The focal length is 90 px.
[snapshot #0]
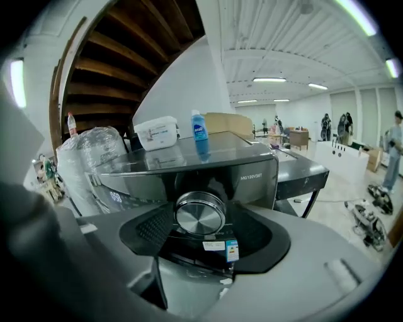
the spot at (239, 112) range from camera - 4.61 meters
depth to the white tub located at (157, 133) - 0.31 meters
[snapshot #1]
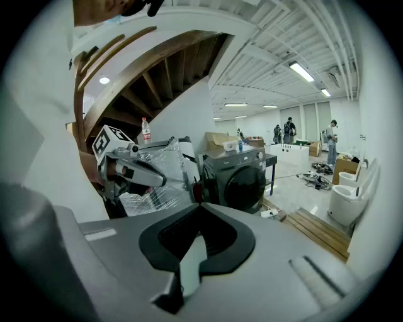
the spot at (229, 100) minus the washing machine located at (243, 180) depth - 3.16 meters
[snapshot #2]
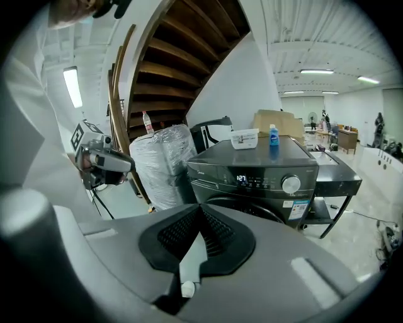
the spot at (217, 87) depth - 1.46 meters
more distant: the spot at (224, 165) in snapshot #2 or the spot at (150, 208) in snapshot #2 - the spot at (150, 208) in snapshot #2
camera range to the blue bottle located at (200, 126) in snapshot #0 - 0.33 meters
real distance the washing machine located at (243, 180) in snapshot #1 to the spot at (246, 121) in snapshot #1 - 5.82 meters
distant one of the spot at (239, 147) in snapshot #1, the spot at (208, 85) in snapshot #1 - the spot at (208, 85) in snapshot #1
